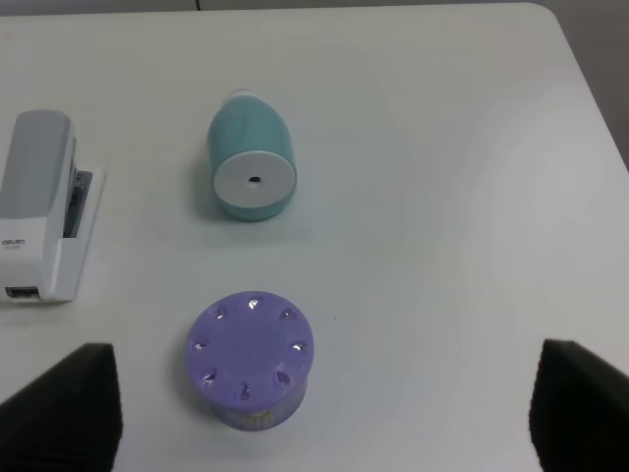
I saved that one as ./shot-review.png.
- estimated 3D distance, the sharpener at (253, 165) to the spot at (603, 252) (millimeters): 277
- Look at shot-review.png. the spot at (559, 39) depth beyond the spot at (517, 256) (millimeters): 169
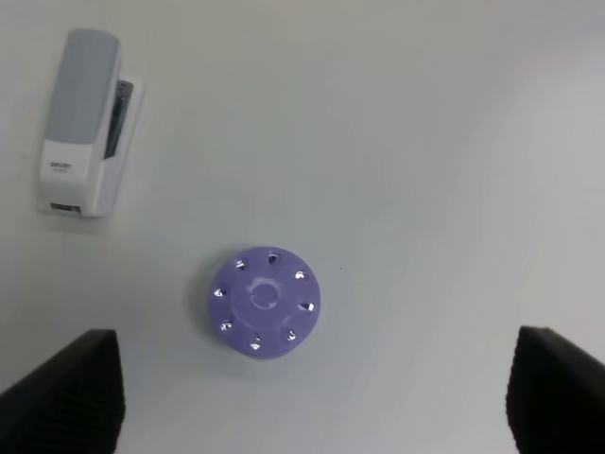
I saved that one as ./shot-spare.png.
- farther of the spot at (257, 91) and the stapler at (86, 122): spot at (257, 91)
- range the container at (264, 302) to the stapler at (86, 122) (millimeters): 183
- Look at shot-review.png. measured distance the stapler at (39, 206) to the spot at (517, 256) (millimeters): 348
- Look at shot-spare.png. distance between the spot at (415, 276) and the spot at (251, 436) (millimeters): 172
